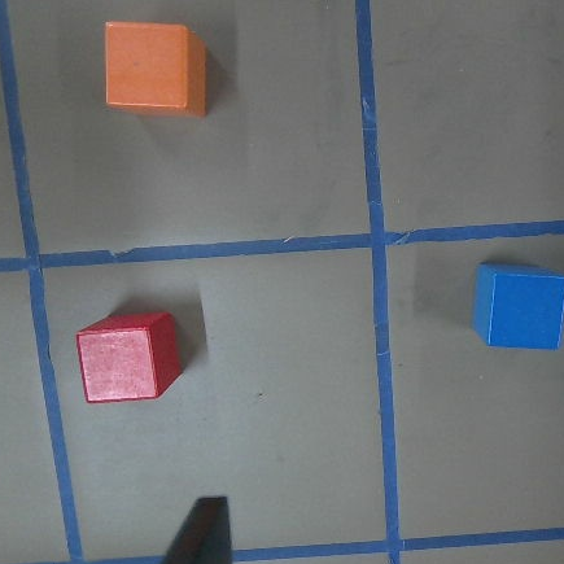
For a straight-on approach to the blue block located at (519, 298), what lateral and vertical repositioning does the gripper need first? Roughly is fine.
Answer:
Move the gripper 87 mm right and 31 mm up.
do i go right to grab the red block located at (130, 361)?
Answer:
No
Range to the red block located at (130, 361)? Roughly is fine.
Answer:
The red block located at (130, 361) sits about 387 mm away.
